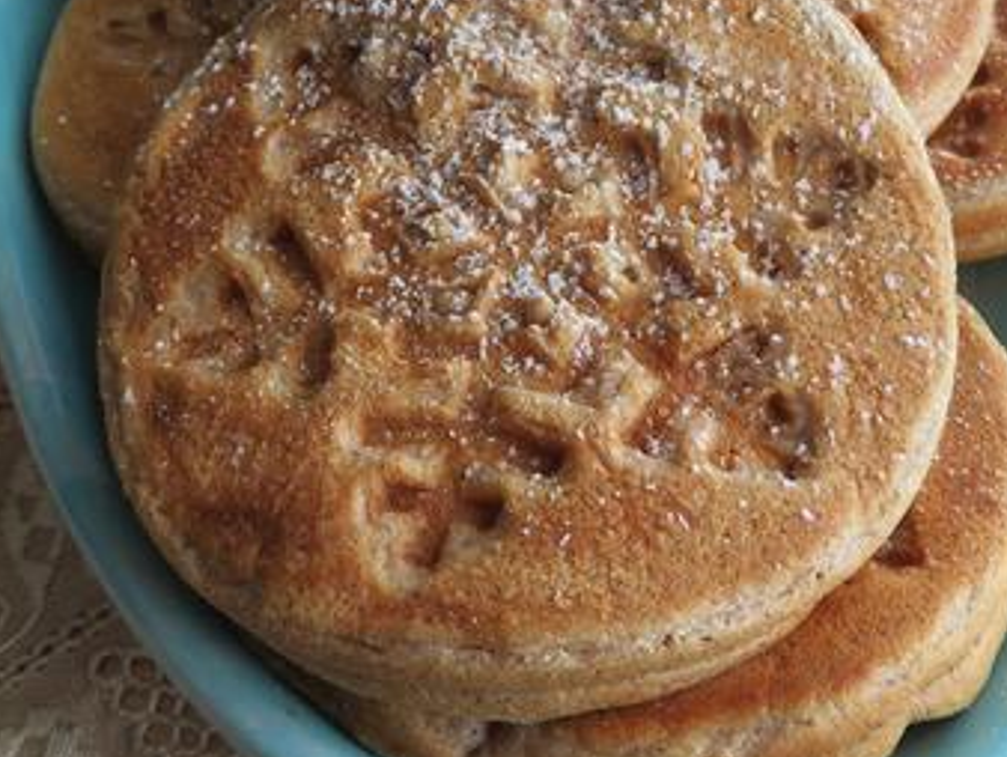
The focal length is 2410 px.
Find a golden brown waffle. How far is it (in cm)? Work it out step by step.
Location: (531, 308)
Opposite edges: (132, 499), (907, 117)
Span in the image = sqrt((907 - 132)^2 + (499 - 117)^2) = 864 px
True span ≈ 10.2 cm
Distance = focal length * true span / span in the image = 2410 * 10.2 / 864 = 28.5 cm
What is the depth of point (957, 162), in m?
0.33
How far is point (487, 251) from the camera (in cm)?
28.8
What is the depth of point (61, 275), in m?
0.32
